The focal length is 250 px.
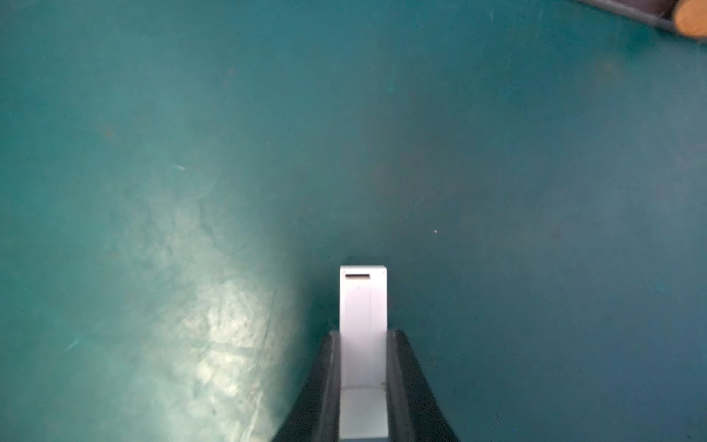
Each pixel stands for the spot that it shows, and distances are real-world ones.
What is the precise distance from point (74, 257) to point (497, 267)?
0.544 ft

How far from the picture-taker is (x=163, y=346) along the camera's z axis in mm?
91

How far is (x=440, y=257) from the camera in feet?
0.344

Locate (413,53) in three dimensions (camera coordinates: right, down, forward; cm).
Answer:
(2.8, -6.7, 11.3)

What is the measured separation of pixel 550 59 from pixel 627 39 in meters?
0.046

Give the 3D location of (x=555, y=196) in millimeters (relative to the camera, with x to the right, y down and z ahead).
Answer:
(93, -7, 113)

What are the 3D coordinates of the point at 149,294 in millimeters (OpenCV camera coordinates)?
(-75, 29, 92)

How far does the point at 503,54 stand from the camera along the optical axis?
11.8 centimetres

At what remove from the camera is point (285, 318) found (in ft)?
0.315

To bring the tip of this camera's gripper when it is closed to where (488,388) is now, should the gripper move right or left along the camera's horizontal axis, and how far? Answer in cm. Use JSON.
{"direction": "right", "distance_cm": 5.5}

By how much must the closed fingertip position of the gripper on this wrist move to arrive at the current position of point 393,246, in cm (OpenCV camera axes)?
(1.6, -3.7, 0.8)

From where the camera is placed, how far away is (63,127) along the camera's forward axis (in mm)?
94

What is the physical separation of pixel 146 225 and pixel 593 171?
195 mm

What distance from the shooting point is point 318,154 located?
0.104m

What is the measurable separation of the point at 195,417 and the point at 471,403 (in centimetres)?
10.6

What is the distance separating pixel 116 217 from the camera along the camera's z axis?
3.67 inches

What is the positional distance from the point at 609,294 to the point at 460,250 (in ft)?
0.237

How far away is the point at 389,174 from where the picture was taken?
0.348 feet

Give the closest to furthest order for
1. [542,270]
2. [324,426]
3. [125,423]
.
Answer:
1. [324,426]
2. [125,423]
3. [542,270]

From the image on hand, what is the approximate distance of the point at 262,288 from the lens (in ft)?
0.315

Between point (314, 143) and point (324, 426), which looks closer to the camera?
point (324, 426)

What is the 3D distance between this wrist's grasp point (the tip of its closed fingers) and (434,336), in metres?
0.034

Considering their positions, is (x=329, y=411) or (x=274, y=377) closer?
(x=329, y=411)

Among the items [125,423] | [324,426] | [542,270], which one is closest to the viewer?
[324,426]

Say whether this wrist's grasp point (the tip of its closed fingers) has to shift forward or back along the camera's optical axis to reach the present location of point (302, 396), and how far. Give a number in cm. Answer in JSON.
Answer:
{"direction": "back", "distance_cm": 3.2}

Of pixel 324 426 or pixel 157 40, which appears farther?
pixel 157 40

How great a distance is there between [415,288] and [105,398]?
11.8 cm
